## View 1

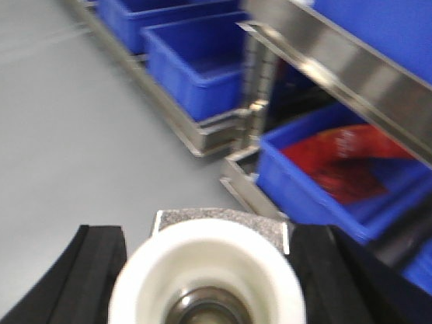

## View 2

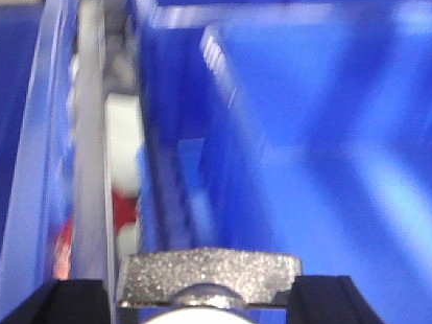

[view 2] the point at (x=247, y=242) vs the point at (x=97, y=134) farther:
The point at (x=97, y=134)
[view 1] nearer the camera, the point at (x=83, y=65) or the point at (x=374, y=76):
The point at (x=374, y=76)
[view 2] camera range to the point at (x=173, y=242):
498 millimetres
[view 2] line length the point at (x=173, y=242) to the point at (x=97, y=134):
164 millimetres
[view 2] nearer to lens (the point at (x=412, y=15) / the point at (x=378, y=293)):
The point at (x=378, y=293)
